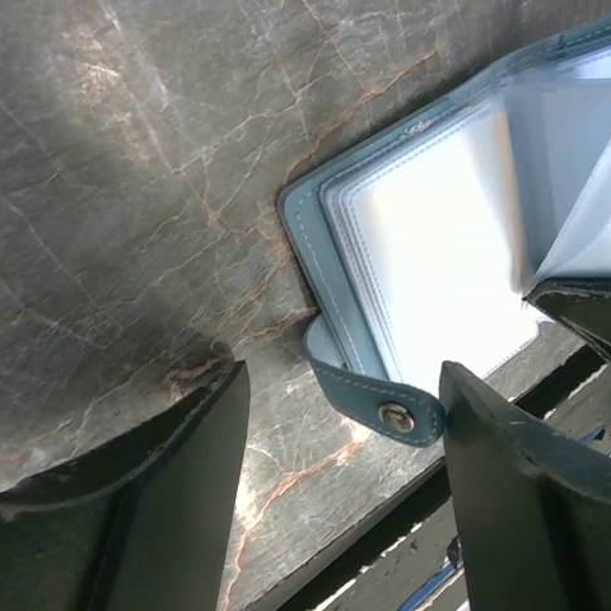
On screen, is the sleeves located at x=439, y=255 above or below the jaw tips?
The sleeves located at x=439, y=255 appears above the jaw tips in the shot.

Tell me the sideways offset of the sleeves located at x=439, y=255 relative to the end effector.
About 2.9 centimetres right, I think.

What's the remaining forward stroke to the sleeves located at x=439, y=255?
The sleeves located at x=439, y=255: 3.9 centimetres.

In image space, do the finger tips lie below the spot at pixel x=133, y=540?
No.

